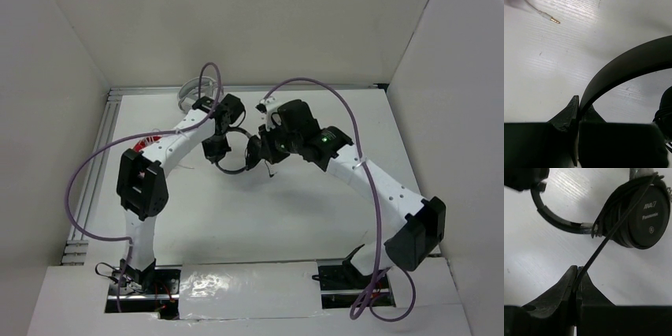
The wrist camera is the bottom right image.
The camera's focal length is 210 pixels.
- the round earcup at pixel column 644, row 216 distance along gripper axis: 8.7 centimeters.
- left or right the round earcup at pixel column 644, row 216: Right.
